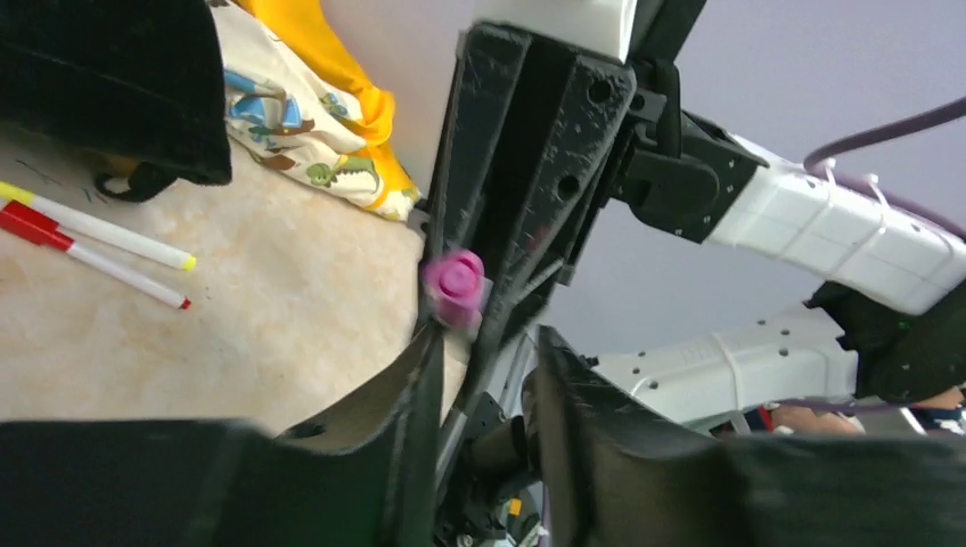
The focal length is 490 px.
<question>i need to know: does the red-ended pen near 25,222 go farther from the camera or closer to the camera when it's moved to the pink pen cap near 453,279?</question>
<answer>Closer</answer>
<question>Does the yellow-ended pen near 75,221 sit right of your fingertips?</question>
<answer>No</answer>
<question>Relative to the gripper, is the red-ended pen near 25,222 on the right?</question>
<answer>No</answer>
<question>From the camera's view, compared with the red-ended pen near 25,222, is the pink pen cap near 453,279 right or left?</question>
<answer>Right</answer>
<question>Would you say the pink pen cap near 453,279 is farther from the viewer than the yellow-ended pen near 75,221, or closer to the viewer?</question>
<answer>Closer</answer>
